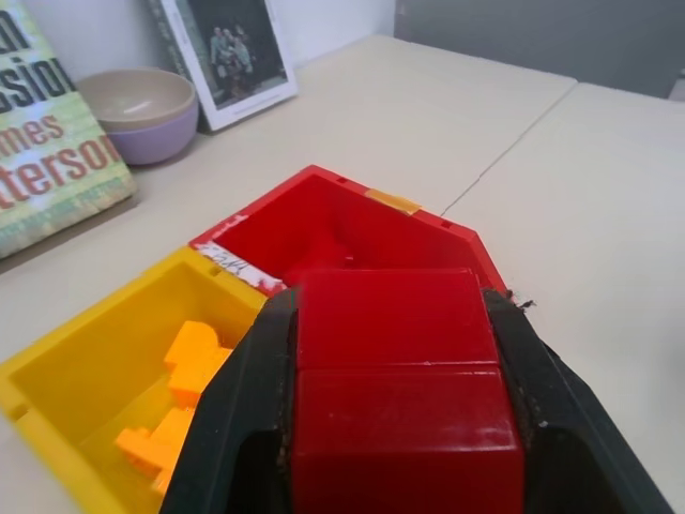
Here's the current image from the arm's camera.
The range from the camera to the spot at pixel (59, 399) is 21.9 cm.
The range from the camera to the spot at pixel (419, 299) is 7.4 cm.
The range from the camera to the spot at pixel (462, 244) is 26.2 cm.
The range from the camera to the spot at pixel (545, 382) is 6.1 cm.
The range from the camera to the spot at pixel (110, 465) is 22.7 cm.
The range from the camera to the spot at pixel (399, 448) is 5.7 cm.
